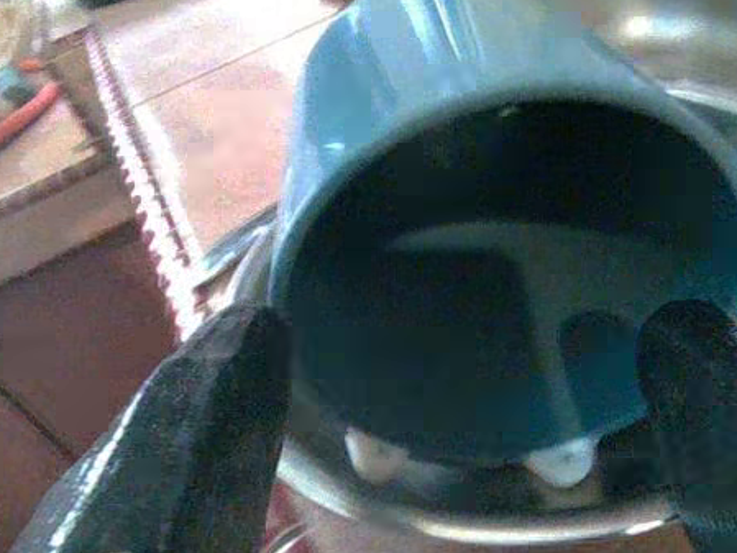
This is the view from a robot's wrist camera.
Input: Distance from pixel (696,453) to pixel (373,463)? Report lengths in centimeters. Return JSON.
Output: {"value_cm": 6.7}
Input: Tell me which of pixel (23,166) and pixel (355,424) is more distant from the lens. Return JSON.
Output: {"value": "pixel (23,166)"}
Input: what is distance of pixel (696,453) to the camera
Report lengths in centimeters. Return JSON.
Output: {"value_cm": 7.7}
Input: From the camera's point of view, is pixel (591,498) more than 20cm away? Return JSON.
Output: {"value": false}
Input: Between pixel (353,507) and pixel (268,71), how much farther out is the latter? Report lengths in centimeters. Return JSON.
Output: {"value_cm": 26.1}
